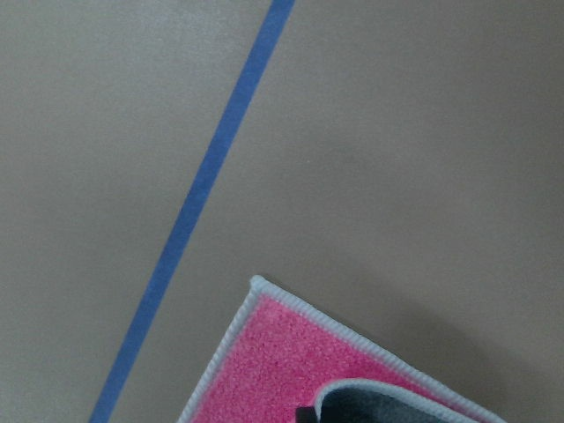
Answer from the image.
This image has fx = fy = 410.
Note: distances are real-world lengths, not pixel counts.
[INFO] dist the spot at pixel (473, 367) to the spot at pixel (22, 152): 25.3 centimeters
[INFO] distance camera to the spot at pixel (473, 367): 17.7 centimeters
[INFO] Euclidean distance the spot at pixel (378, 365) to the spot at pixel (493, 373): 4.8 centimeters
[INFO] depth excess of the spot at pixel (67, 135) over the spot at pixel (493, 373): 4.3 centimeters
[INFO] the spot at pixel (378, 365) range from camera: 18.5 centimeters
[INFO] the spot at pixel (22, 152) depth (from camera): 22.5 centimeters
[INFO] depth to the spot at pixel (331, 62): 18.6 centimeters
